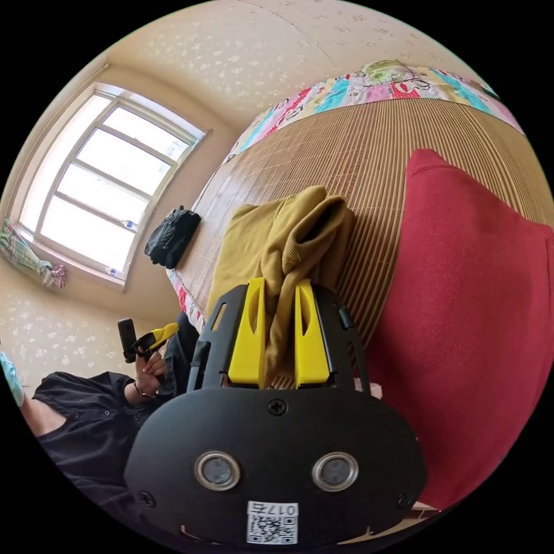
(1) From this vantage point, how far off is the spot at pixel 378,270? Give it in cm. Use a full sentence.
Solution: The depth of the spot at pixel 378,270 is 19.5 cm.
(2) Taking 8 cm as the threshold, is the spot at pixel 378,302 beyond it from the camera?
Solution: yes
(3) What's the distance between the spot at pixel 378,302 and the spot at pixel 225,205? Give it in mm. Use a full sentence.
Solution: The spot at pixel 378,302 and the spot at pixel 225,205 sit about 681 mm from each other.
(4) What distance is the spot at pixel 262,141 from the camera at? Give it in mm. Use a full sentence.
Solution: The z-distance from the camera to the spot at pixel 262,141 is 703 mm.
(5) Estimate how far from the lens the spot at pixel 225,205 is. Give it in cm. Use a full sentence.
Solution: Measured from the camera, the spot at pixel 225,205 is 63.9 cm away.
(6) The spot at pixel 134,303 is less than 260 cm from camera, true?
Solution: yes
